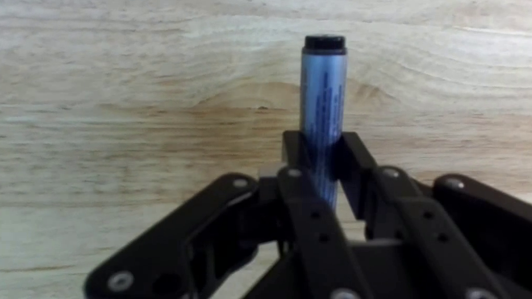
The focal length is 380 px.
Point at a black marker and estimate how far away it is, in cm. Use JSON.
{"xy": [324, 96], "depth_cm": 15.5}
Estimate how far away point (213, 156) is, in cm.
22.0
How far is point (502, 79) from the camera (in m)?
0.229
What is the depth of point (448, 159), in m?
0.236
